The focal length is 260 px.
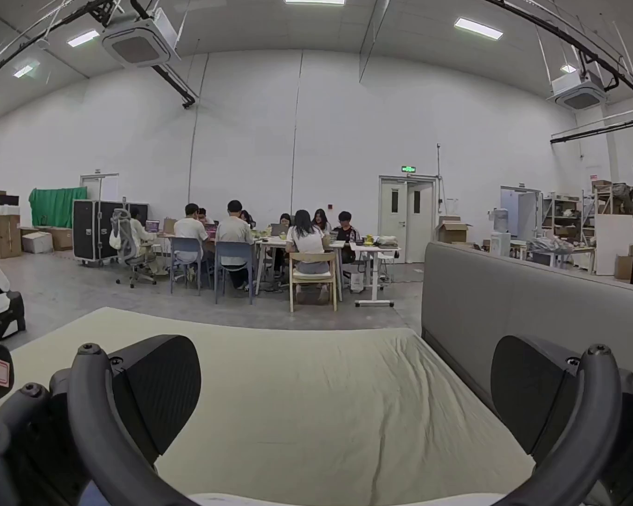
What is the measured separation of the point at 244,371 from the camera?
1.014 metres

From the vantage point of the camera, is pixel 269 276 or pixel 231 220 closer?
pixel 231 220

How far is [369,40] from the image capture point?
14.222 feet

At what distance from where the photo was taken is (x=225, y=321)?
8.788 feet

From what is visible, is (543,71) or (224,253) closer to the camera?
(224,253)

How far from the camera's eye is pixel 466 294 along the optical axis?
897 millimetres

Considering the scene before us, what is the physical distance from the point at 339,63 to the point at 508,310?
6.940 meters

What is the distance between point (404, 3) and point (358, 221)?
4990 millimetres

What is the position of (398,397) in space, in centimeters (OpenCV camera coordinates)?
(27.7, 52.6, 83.4)

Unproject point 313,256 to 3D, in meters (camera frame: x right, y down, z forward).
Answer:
(-0.030, 0.038, 2.971)

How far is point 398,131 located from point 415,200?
5.831 ft

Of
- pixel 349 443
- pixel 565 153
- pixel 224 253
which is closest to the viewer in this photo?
pixel 349 443

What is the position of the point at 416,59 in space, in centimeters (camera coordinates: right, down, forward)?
(261.0, -514.6, 540.4)

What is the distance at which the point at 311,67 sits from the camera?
5491mm

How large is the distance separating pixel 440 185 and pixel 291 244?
15.469 feet

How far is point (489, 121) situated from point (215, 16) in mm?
7716

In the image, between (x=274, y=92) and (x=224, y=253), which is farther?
(x=274, y=92)

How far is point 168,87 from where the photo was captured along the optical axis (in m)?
5.421

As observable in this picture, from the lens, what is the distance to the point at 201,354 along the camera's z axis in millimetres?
1111

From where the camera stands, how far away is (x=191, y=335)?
1.285 m

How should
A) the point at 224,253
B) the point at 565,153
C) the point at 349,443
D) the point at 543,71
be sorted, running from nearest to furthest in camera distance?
the point at 349,443 < the point at 224,253 < the point at 543,71 < the point at 565,153

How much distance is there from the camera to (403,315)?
295.5cm

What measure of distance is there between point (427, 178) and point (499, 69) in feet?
13.663
